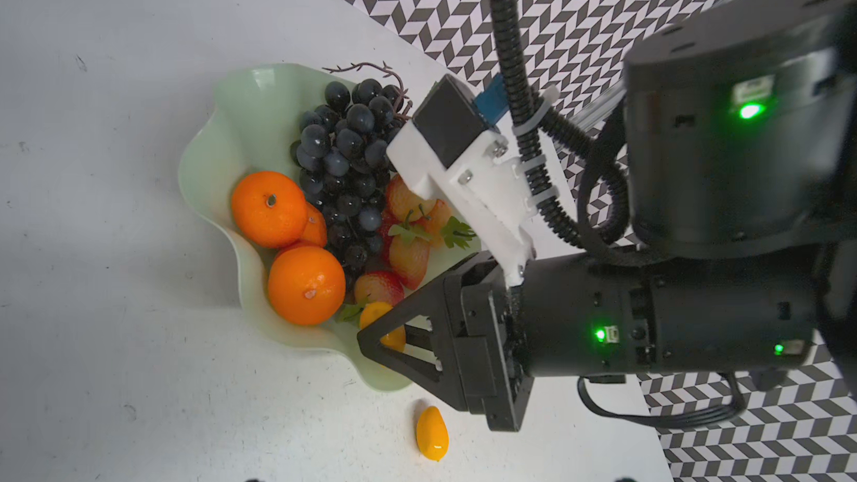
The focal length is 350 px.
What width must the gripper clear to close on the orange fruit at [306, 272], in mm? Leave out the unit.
43
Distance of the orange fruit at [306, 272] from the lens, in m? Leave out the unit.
0.195
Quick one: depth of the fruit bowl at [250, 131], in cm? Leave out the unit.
22.4
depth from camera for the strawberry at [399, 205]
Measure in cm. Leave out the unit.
26.2
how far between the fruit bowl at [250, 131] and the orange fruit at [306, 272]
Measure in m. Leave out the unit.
0.102
